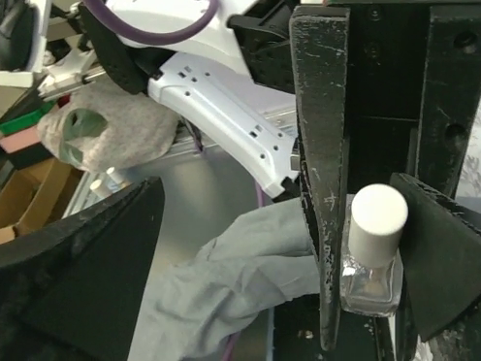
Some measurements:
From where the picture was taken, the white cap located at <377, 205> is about 12 centimeters away.
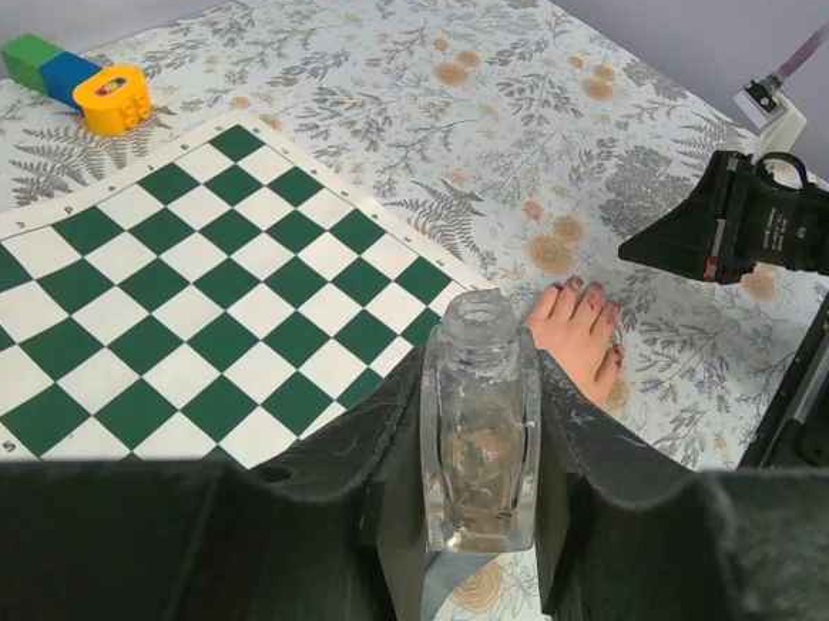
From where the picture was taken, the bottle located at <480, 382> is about 10 centimeters away.
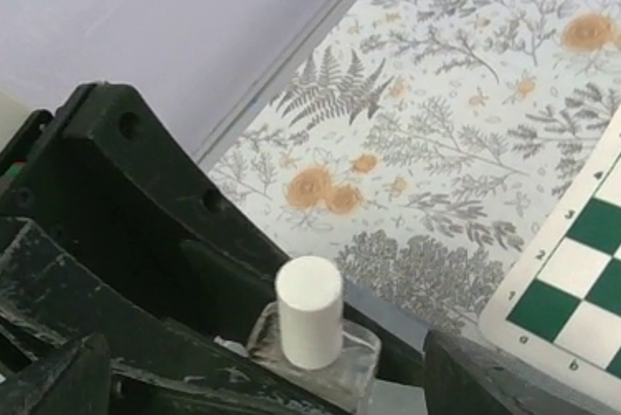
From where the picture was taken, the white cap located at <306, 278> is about 17 centimeters away.
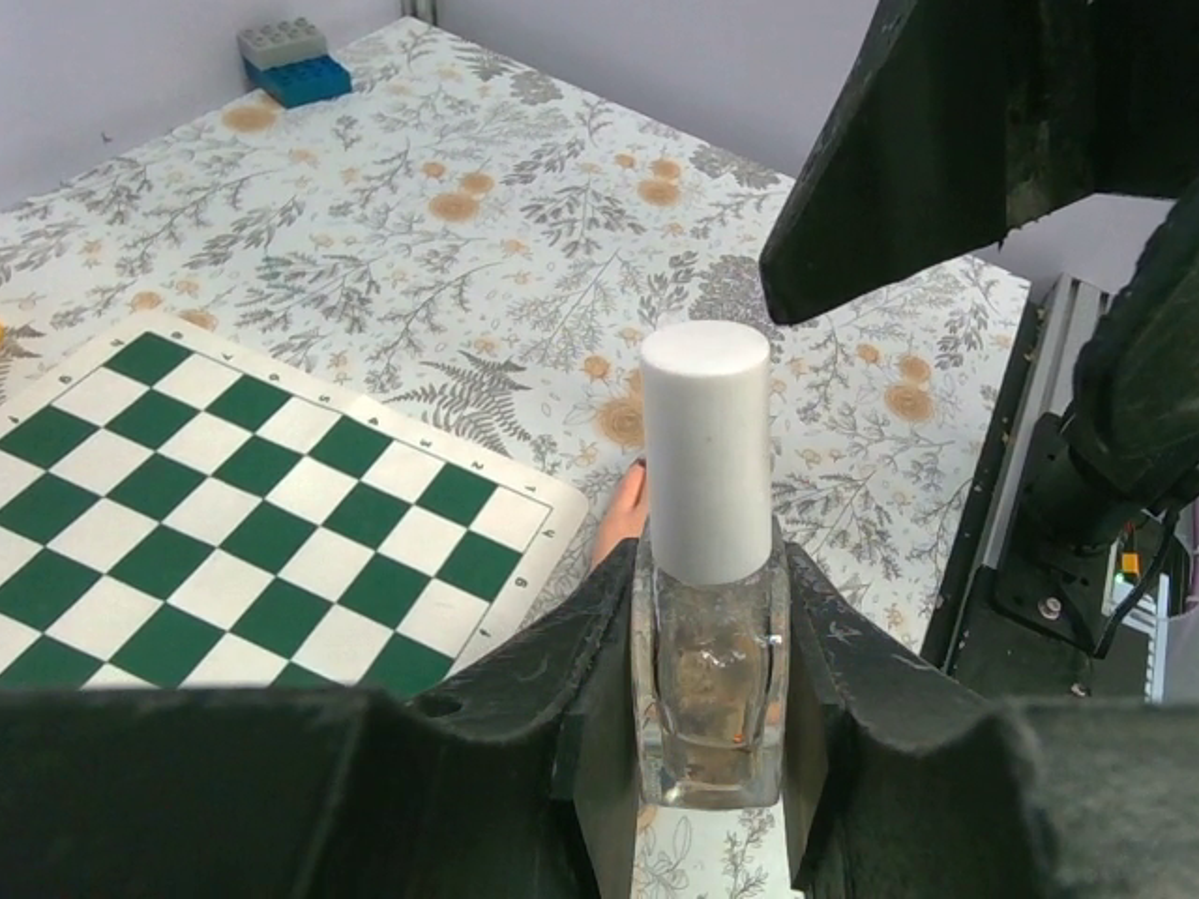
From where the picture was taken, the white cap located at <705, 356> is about 9 centimeters away.
